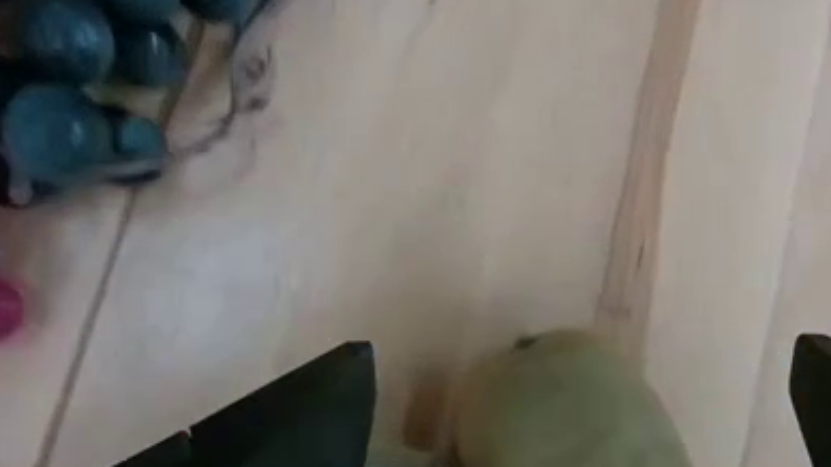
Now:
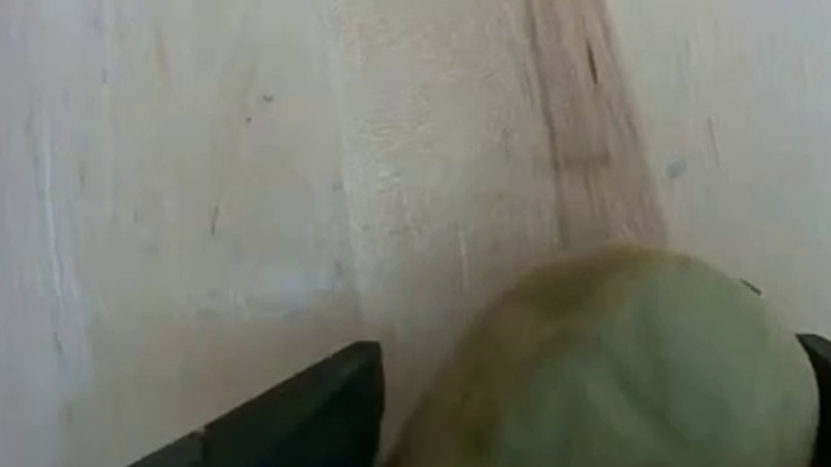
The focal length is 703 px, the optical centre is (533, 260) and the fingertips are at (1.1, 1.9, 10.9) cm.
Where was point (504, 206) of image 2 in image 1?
[563, 316]
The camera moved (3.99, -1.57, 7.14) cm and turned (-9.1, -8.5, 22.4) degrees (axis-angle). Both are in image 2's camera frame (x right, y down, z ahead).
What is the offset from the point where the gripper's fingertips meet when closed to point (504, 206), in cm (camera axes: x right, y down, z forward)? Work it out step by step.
Match in image 1: (563, 316)
Lens distortion: small
Without the rotation = (563, 316) rotated by (9.1, 8.5, -22.4) degrees = (664, 170)
Shift in x = 664 - 504 = 160 px
Pixels from centre = 664 - 533 = 131 px
Depth = (focal length * move right - pixels from centre * move ahead) / shift = (703 * 3.99 - 131 * 7.14) / 160 = (2804.97 - 935.34) / 160 = 1869.63 / 160 = 11.7 cm
Right of the camera = (x - centre x) * depth / focal length = (504 - 533) * 11.7 / 703 = -0.5 cm
Down from the camera = (y - centre y) * depth / focal length = (206 - 260) * 11.7 / 703 = -0.9 cm
From the fingertips = (right, down, depth) - fingertips = (-0.5, -0.9, 11.7) - (1.1, 1.9, 10.9) = (-1.6, -2.8, 0.8) cm
Between the fingers? no
